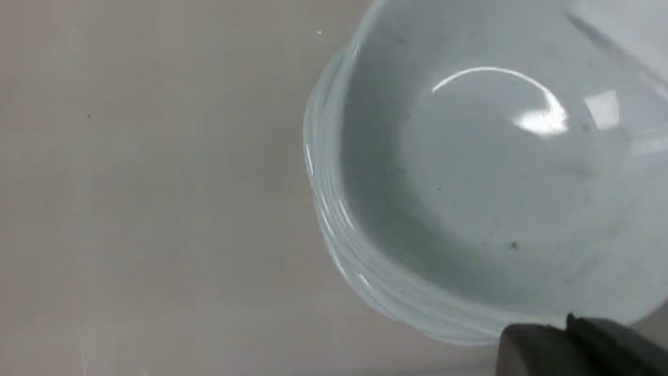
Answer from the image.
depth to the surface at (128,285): 0.33 m
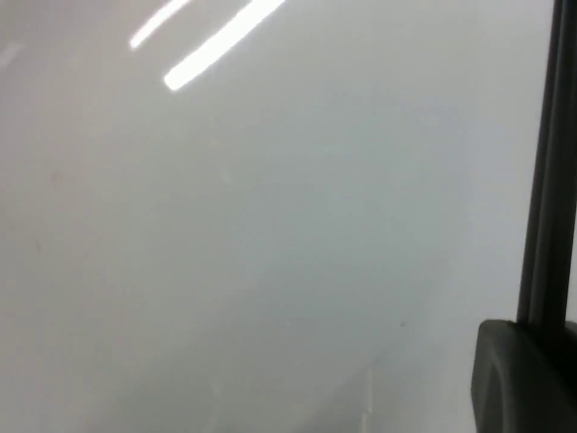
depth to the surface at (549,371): 0.09 m
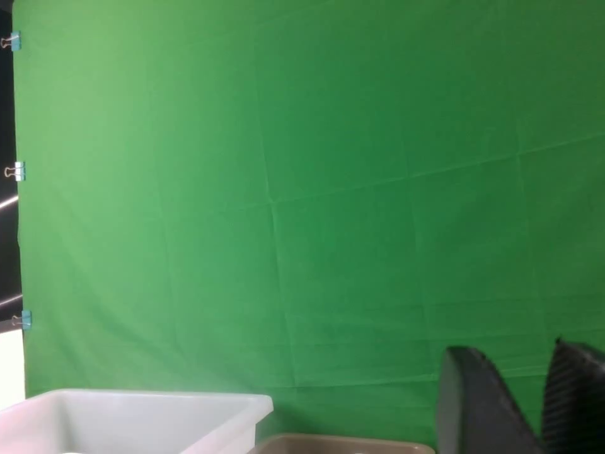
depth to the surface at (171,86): 0.84 m
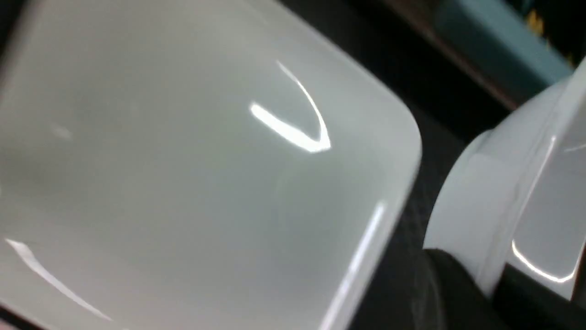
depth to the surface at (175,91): 0.28 m
